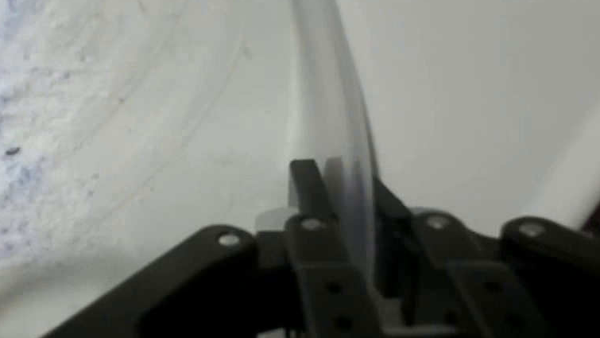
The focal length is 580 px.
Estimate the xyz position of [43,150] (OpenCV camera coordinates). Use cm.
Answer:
(-7.7, -0.5, 16.8)

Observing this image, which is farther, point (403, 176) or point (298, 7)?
point (403, 176)

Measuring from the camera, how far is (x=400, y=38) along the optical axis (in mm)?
174

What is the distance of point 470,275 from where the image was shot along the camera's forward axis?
105mm

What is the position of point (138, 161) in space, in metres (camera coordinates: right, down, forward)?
(-0.049, -0.002, 0.174)

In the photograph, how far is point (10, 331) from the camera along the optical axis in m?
0.19

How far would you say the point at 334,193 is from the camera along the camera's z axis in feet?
0.51

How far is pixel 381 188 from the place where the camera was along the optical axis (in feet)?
0.50

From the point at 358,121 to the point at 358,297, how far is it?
0.09 metres

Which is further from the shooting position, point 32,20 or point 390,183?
point 390,183

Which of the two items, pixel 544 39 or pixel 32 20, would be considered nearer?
pixel 32 20

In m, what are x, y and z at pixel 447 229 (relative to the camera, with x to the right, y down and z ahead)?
(0.031, 0.013, 0.130)

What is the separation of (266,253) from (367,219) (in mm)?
30

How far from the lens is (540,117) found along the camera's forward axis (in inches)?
7.52

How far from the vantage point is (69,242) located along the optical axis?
0.18 m

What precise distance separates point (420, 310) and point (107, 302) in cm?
5.6

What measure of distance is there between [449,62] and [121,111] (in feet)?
0.32

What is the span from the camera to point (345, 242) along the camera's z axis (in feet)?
0.42

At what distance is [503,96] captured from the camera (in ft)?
0.61

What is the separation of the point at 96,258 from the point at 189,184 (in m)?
0.04

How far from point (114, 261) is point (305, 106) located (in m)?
0.08
